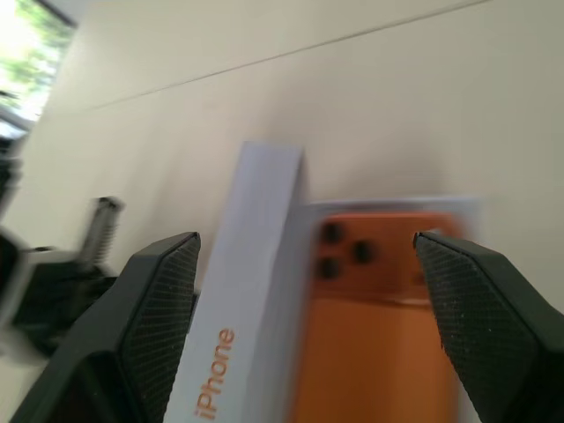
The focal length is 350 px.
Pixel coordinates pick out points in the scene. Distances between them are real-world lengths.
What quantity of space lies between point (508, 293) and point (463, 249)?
0.015 m

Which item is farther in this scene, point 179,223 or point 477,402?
point 179,223

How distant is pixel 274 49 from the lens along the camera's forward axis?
29.9cm

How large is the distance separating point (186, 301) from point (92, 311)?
1.12 inches

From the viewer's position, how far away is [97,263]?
0.191 m

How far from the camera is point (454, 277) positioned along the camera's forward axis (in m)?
0.080

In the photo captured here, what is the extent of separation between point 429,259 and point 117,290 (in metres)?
0.078

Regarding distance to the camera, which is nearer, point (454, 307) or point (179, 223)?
point (454, 307)

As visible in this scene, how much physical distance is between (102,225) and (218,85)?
0.612 ft

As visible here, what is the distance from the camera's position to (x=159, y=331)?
6.8 cm

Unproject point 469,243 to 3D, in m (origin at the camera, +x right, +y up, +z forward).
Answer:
(0.046, -0.008, 0.083)

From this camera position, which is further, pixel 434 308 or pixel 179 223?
pixel 179 223

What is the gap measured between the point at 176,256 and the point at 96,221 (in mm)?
139

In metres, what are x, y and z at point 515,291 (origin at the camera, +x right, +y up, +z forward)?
(0.045, -0.015, 0.065)

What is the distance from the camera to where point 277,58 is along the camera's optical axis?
0.295m

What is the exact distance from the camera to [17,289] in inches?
6.77

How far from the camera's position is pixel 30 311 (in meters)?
0.173

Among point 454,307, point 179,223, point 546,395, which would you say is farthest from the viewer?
point 179,223

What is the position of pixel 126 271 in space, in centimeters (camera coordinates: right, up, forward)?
(-3.1, -1.3, 7.2)

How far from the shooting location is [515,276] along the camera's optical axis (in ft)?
0.226

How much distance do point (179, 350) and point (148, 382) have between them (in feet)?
0.059

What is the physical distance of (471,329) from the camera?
7.2cm

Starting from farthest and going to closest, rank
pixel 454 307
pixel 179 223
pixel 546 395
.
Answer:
pixel 179 223
pixel 454 307
pixel 546 395
